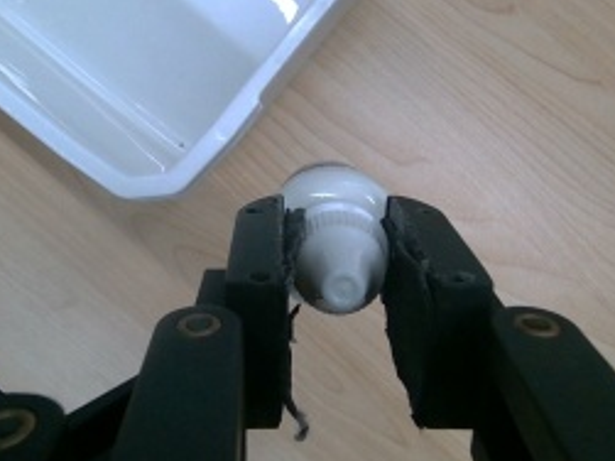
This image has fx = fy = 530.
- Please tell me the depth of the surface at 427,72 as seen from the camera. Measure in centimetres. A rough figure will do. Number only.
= 29
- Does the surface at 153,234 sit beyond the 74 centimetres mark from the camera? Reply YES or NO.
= NO.
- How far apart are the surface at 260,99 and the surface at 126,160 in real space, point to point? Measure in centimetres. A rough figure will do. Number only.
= 15
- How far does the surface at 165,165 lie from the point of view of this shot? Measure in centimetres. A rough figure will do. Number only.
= 29
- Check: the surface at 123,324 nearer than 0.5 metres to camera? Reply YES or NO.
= YES.
